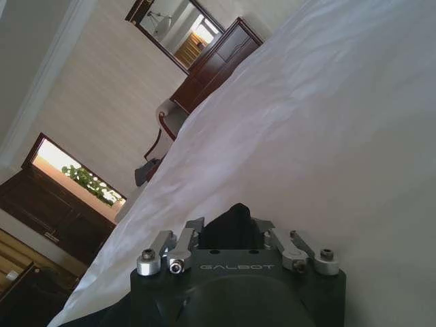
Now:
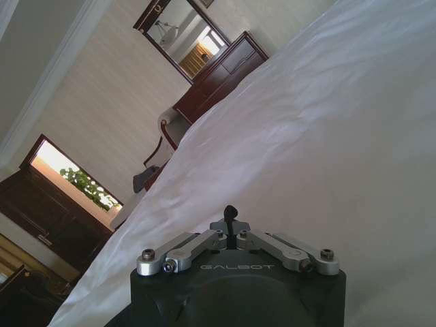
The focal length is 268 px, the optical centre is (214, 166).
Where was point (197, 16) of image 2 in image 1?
[189, 5]
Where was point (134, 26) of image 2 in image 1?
[126, 18]
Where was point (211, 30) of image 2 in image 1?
[204, 18]
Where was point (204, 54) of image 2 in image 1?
[199, 43]
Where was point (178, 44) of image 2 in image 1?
[172, 34]
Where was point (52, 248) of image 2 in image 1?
[59, 245]
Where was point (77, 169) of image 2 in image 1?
[78, 166]
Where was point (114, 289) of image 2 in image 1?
[119, 273]
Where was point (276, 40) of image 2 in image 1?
[270, 25]
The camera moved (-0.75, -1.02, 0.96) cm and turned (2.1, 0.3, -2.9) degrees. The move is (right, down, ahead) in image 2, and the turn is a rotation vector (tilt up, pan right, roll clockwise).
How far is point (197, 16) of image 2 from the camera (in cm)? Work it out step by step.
Same point in image 1: (189, 5)
Lens distortion: small
Without the rotation = (189, 5) rotated by (-2.1, -0.3, 2.9) degrees = (196, 17)
Parallax in x = 196 - 197 = -1 px, too small to triangulate
Depth by eye ≈ 306.3 cm
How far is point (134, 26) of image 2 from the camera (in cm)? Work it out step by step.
Same point in image 1: (126, 18)
Lens distortion: small
Without the rotation = (126, 18) rotated by (-2.1, -0.3, 2.9) degrees = (133, 26)
Parallax in x = 133 - 134 = -1 px, too small to triangulate
Depth by eye ≈ 317.9 cm
